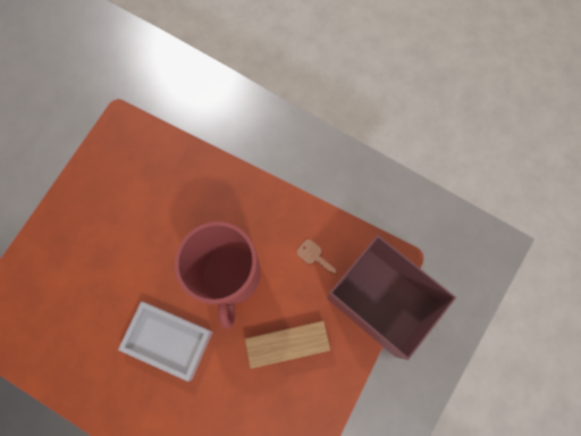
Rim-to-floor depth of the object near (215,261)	10 cm
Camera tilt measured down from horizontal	75°
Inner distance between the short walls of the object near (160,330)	9 cm
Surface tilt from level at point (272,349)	0°
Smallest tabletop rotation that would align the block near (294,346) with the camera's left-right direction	12°
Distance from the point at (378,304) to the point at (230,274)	20 cm
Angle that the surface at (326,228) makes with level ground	0°
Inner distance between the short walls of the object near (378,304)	11 cm
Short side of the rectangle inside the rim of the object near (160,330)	5 cm
